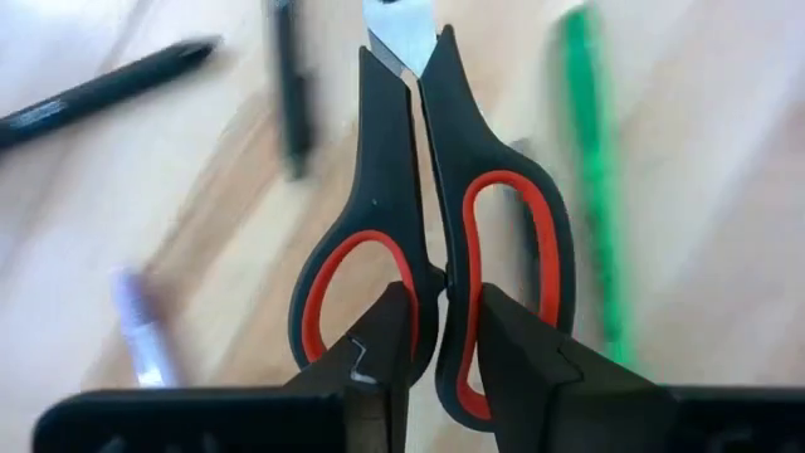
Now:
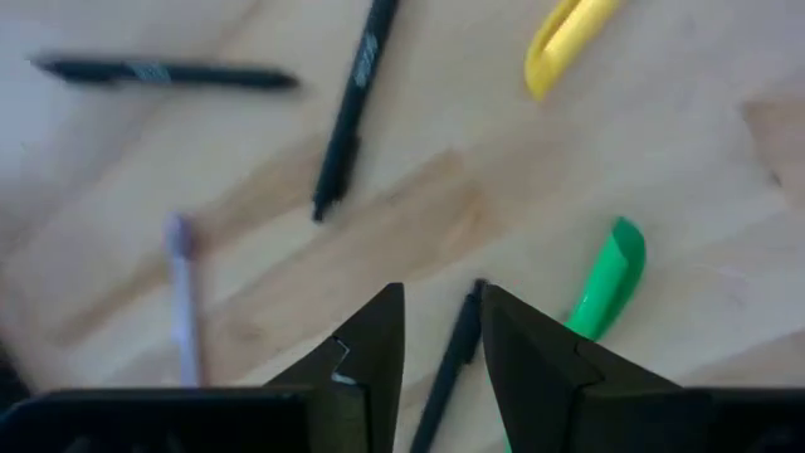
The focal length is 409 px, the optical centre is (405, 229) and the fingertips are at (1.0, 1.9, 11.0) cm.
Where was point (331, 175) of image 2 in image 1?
[295, 122]
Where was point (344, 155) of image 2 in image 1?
[297, 93]
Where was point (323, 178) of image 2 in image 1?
[288, 128]
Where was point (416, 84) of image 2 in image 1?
out of view
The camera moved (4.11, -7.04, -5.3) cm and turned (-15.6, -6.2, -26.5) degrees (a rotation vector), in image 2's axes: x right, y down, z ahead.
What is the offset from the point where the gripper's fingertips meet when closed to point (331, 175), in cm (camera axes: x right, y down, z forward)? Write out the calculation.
Same point in image 1: (295, 122)
Lens distortion: small
Without the rotation = (295, 122) rotated by (15.6, 6.2, 26.5) degrees = (422, -37)
Shift in y = -37 − 175 = -212 px
Pixels from centre = -37 − 229 = -266 px
Depth = (focal length × move down − pixels from centre × move ahead) ÷ shift = (409 × (-7.04) − (-266) × (-5.3)) ÷ (-212) = (-2879.36 − 1409.8) ÷ (-212) = -4289.16 ÷ (-212) = 20.2 cm
Right of the camera = (x − centre x) × depth ÷ focal length = (331 − 405) × 20.2 ÷ 409 = -3.7 cm
Down from the camera = (y − centre y) × depth ÷ focal length = (175 − 229) × 20.2 ÷ 409 = -2.7 cm
Offset = (right, down, depth) − fingertips = (-3.7, -2.7, 20.2) − (1.0, 1.9, 11.0) = (-4.7, -4.6, 9.2) cm
Between the fingers? no
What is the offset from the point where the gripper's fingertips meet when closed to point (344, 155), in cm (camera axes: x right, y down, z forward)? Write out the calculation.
Same point in image 1: (297, 93)
Lens distortion: small
Without the rotation = (297, 93) rotated by (15.6, 6.2, 26.5) degrees = (438, -70)
Shift in y = -70 − 155 = -225 px
Pixels from centre = -70 − 229 = -299 px
Depth = (focal length × move down − pixels from centre × move ahead) ÷ shift = (409 × (-7.04) − (-299) × (-5.3)) ÷ (-225) = (-2879.36 − 1584.7) ÷ (-225) = -4464.06 ÷ (-225) = 19.8 cm
Right of the camera = (x − centre x) × depth ÷ focal length = (344 − 405) × 19.8 ÷ 409 = -3.0 cm
Down from the camera = (y − centre y) × depth ÷ focal length = (155 − 229) × 19.8 ÷ 409 = -3.6 cm
Offset = (right, down, depth) − fingertips = (-3.0, -3.6, 19.8) − (1.0, 1.9, 11.0) = (-4.0, -5.5, 8.8) cm
Between the fingers? no
